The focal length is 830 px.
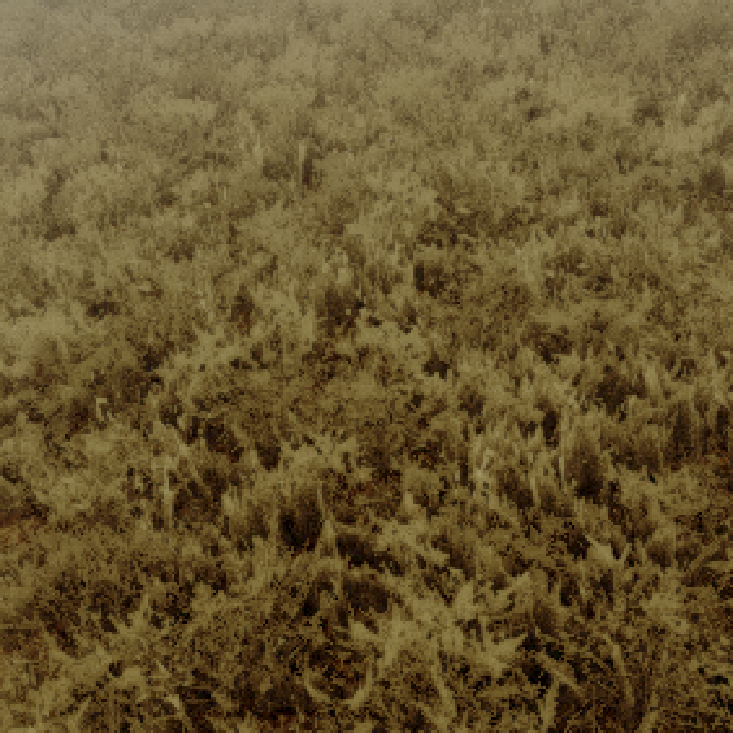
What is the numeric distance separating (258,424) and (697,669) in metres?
1.99

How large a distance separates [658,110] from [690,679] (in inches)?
185

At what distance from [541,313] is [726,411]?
0.92 meters

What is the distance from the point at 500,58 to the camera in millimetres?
7463

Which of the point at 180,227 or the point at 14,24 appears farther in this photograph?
the point at 14,24

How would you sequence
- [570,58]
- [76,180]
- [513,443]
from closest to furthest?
[513,443], [76,180], [570,58]

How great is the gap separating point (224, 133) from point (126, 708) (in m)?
4.89

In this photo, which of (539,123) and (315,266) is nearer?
(315,266)

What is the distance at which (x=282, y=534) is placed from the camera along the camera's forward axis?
3.94 m

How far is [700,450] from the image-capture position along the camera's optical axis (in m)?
4.30

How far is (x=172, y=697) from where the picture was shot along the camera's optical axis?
315 cm

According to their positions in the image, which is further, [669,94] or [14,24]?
[14,24]

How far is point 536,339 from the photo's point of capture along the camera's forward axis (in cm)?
472

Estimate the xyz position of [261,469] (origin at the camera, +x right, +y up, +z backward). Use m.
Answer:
(-0.54, -0.49, -4.08)

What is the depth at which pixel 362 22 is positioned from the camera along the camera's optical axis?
27.7 ft

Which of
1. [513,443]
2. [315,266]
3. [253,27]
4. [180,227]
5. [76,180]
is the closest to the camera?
[513,443]

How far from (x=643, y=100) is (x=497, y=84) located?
41.9 inches

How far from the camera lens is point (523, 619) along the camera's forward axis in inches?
136

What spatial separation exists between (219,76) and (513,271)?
12.1 feet

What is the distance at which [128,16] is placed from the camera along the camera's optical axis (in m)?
10.4

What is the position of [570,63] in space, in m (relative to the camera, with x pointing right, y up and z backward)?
(1.64, 2.57, -7.29)

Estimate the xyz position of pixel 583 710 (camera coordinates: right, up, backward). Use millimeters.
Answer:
(742, -1243, -3425)

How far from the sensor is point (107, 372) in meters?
4.30
